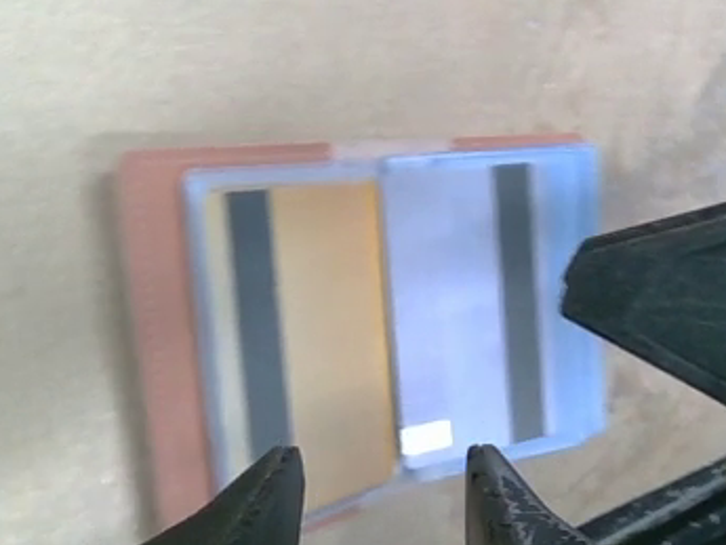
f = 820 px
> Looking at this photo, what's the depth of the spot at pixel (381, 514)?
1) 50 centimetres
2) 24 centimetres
2
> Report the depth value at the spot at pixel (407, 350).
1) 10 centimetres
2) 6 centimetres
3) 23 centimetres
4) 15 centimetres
3
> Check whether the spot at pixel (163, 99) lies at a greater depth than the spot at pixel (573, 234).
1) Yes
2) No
2
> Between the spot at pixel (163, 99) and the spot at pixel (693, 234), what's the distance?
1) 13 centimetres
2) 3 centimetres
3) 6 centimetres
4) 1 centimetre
1
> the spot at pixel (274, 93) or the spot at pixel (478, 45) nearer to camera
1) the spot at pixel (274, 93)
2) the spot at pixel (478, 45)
1
